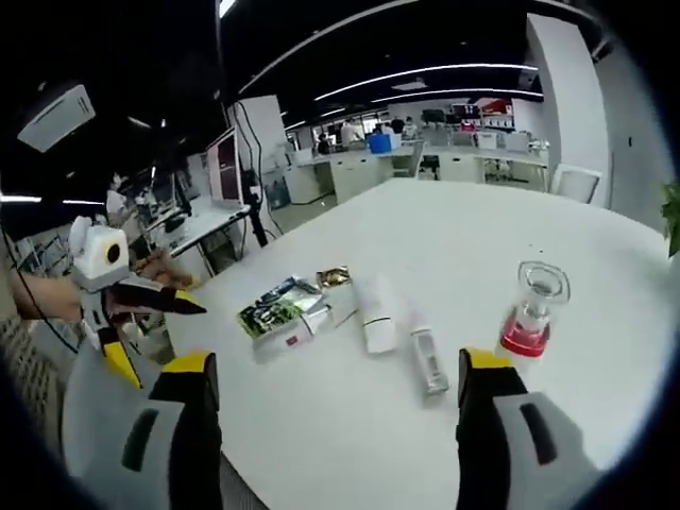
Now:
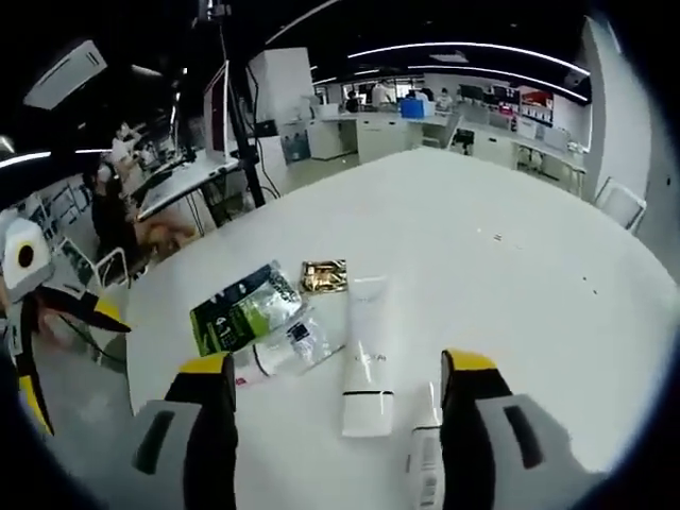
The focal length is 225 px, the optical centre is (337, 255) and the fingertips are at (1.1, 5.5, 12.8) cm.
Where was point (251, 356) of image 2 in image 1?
[300, 323]
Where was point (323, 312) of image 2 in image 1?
[338, 297]
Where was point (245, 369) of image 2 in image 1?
[297, 331]
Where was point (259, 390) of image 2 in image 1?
[306, 347]
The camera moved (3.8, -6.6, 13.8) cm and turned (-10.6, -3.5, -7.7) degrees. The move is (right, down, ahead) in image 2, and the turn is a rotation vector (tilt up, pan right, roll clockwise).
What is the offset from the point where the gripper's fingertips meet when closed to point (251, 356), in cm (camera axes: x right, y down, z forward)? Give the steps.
Match in image 1: (300, 323)
Lens distortion: too large to triangulate
Estimated depth ≈ 18.4 cm
Right of the camera ≈ -8.1 cm
Down from the camera ≈ 9.5 cm
From the fingertips = (right, down, depth) - fingertips = (-8.1, 9.5, 18.4) - (1.1, 5.5, 12.8) = (-9.2, 4.0, 5.6) cm
Between the fingers? no
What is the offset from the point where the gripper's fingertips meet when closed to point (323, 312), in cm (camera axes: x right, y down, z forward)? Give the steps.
Match in image 1: (338, 297)
Lens distortion: small
Without the rotation = (338, 297) rotated by (10.6, 3.5, 7.7) degrees = (349, 256)
Shift in y = 256 - 312 = -56 px
Pixels from centre = 256 - 255 = 1 px
Depth = (focal length * move down - pixels from centre * move ahead) / shift = (225 * (-6.6) - 1 * 13.8) / (-56) = (-1485 - 13.8) / (-56) = -1498.8 / (-56) = 26.8 cm
Right of the camera ≈ -1.7 cm
Down from the camera ≈ 7.1 cm
From the fingertips = (right, down, depth) - fingertips = (-1.7, 7.1, 26.8) - (1.1, 5.5, 12.8) = (-2.8, 1.6, 14.0) cm
Between the fingers? no
